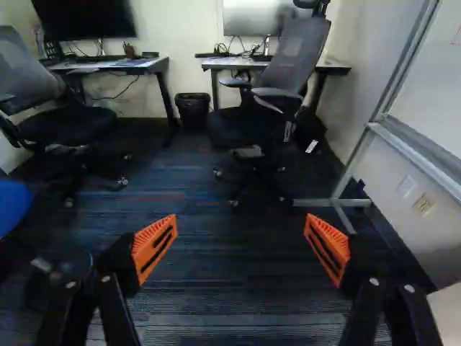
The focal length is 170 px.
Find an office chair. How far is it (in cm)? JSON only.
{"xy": [288, 64], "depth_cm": 91.8}
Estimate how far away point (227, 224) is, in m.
1.14
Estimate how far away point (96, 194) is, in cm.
130.6
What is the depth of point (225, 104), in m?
2.06
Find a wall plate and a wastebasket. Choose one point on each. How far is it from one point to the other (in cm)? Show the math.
Wall plate: at (424, 205), depth: about 83.1 cm
Wastebasket: at (193, 112), depth: about 190.6 cm
Offset in the image plane: about 167.1 cm
Depth offset = 190.6 - 83.1 = 107.5 cm
Distance = sqrt(offset in the image plane^2 + depth offset^2) = sqrt(167.1^2 + 107.5^2) = 198.7 cm
